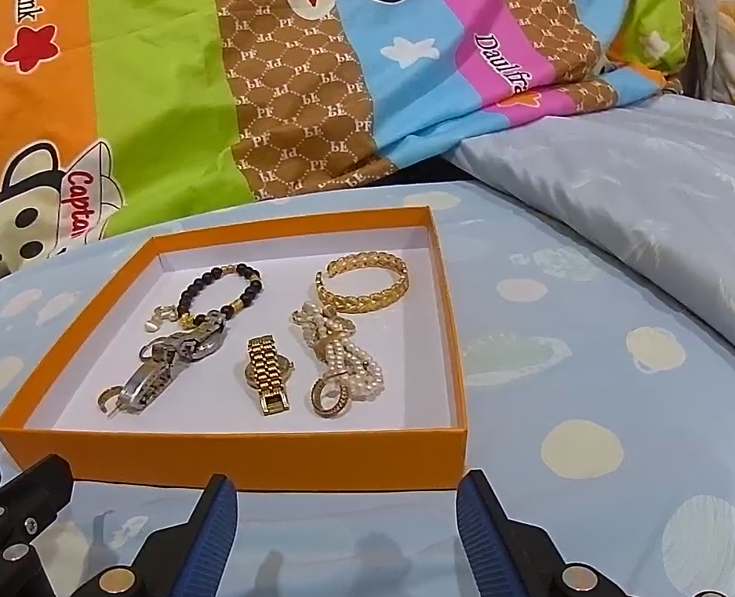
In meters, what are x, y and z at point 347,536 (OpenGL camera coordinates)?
(-0.006, -0.080, -0.150)

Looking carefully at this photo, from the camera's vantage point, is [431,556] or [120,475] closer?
[431,556]

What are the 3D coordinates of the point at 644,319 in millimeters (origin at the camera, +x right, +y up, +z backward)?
(155, -7, -242)

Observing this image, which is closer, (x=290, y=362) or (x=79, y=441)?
(x=79, y=441)

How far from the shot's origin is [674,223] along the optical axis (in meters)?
0.27

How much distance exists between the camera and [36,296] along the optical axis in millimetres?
350

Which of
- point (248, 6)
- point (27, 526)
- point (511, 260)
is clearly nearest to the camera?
point (27, 526)

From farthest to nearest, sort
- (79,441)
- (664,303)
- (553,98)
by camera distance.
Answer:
(553,98), (664,303), (79,441)

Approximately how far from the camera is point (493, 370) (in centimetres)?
21.8

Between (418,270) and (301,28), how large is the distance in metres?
0.36

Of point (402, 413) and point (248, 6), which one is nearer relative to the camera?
point (402, 413)

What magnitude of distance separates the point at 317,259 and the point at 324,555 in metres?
0.22

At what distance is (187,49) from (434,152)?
0.28m

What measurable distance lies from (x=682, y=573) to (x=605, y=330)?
0.14 metres

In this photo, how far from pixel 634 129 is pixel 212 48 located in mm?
477

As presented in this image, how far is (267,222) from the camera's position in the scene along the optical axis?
1.090 ft

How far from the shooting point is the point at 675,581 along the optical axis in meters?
0.12

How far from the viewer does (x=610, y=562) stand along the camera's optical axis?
12.8 centimetres

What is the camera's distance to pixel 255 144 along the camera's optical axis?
1.476 feet

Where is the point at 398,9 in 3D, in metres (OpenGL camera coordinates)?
(0.040, 0.351, -0.511)

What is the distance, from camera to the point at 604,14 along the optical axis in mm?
574

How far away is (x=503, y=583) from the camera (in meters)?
0.07

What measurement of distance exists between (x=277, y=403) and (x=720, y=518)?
0.633 feet
